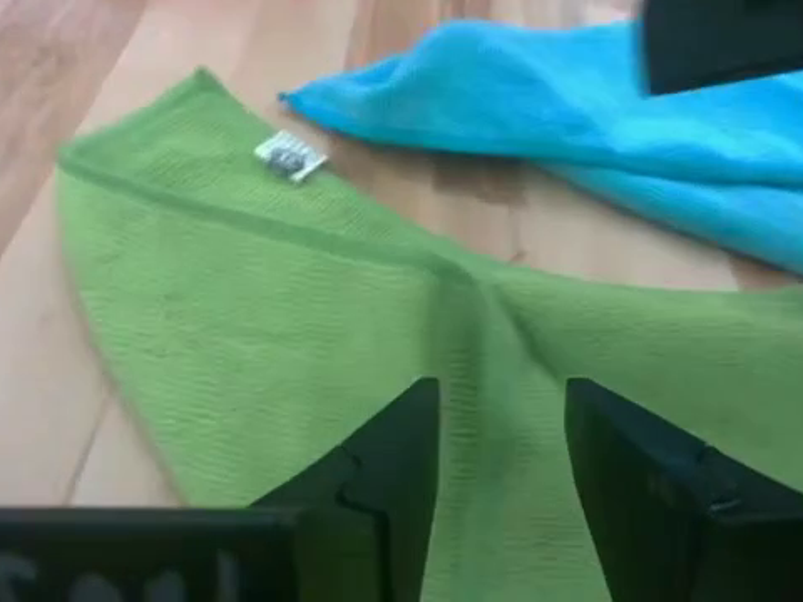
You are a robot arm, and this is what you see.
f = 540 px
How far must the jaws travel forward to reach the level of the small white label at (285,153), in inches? 4.5 inches more.
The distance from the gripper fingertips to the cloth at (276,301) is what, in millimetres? Estimated at 95 millimetres.
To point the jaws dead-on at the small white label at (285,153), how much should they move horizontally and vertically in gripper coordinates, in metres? The gripper should go 0.073 metres left and 0.038 metres up.
